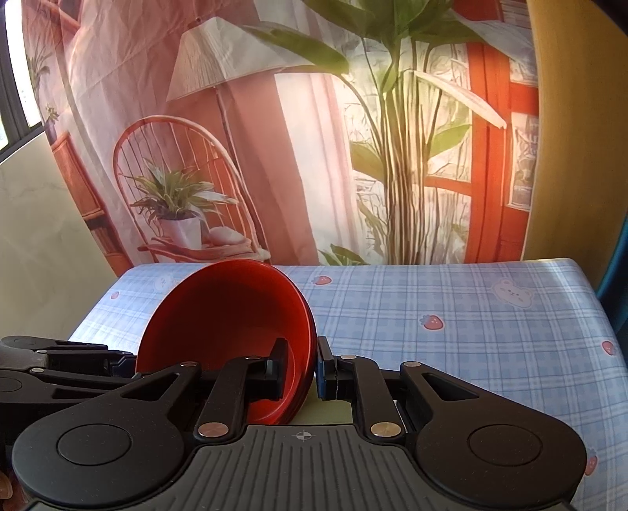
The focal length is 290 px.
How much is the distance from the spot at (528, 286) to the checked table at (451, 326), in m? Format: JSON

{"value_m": 0.155}

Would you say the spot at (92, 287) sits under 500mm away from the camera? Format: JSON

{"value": false}

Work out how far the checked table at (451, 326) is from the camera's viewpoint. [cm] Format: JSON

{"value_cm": 33.7}

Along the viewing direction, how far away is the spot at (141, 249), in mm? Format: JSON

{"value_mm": 828}

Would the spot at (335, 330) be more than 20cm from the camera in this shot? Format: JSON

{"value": true}

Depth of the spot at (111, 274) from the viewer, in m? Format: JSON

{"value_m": 1.069}

